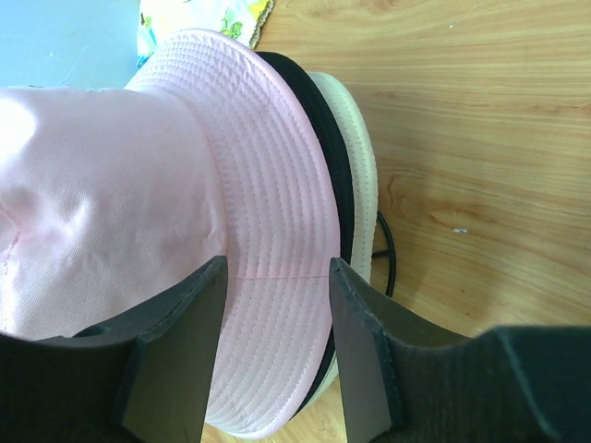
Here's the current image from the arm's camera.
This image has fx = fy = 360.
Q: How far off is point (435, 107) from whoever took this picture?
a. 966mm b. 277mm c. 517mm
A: b. 277mm
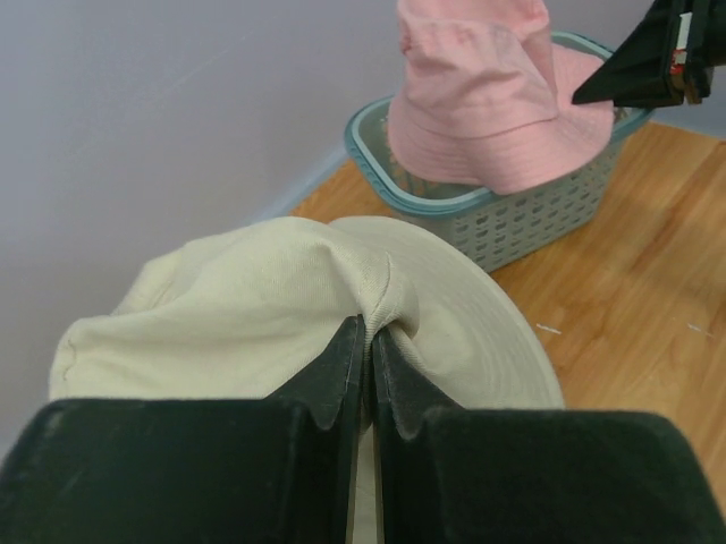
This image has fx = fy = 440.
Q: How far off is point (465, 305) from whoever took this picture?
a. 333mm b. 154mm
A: b. 154mm
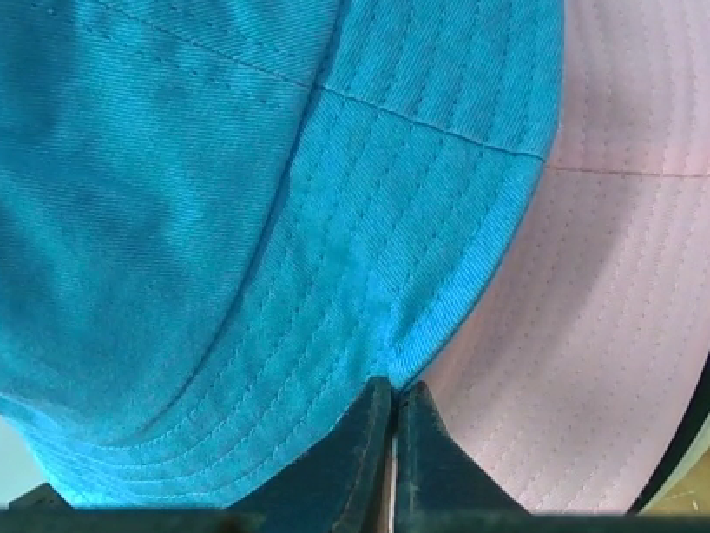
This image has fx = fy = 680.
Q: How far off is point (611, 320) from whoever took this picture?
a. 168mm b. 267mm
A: a. 168mm
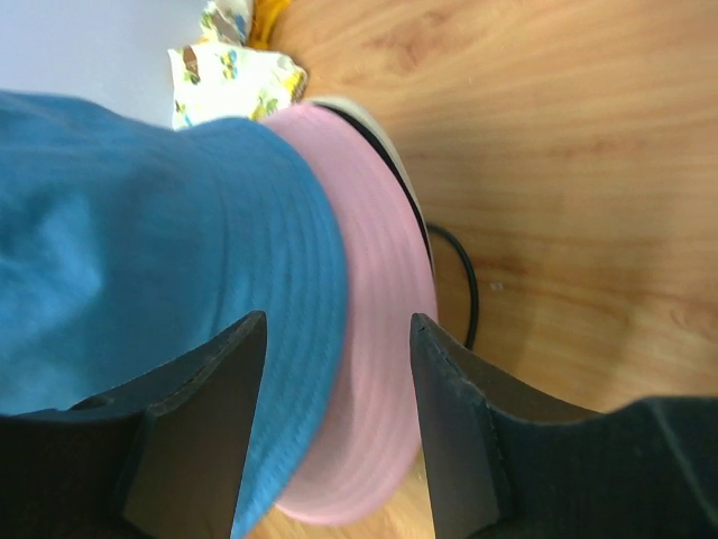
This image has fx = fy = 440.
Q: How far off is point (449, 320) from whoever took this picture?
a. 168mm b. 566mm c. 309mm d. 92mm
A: c. 309mm
